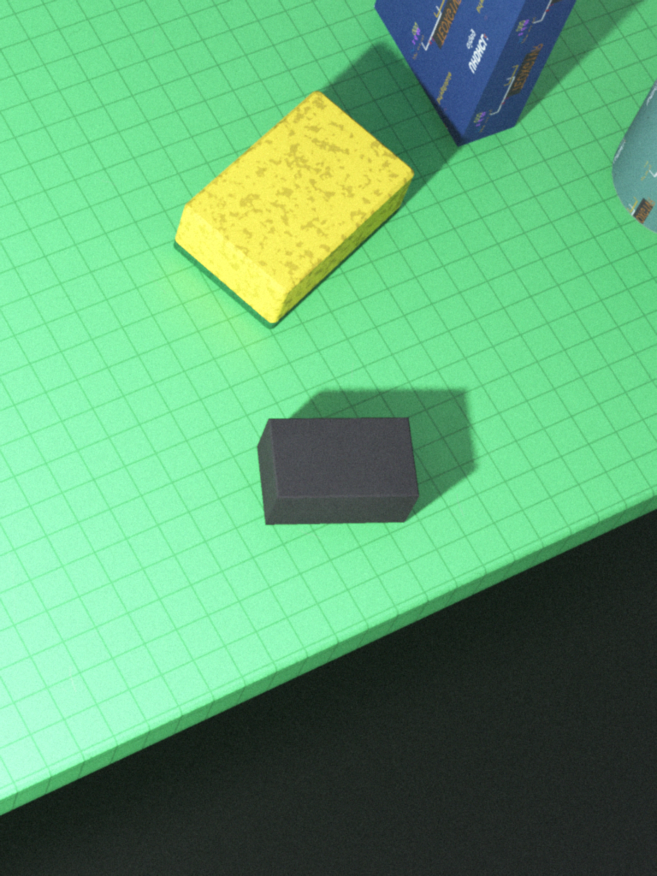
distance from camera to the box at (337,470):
1.2 m
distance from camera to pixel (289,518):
1.2 m
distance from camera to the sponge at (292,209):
1.3 m
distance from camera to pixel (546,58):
1.3 m
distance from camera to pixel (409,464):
1.2 m
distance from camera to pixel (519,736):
1.9 m
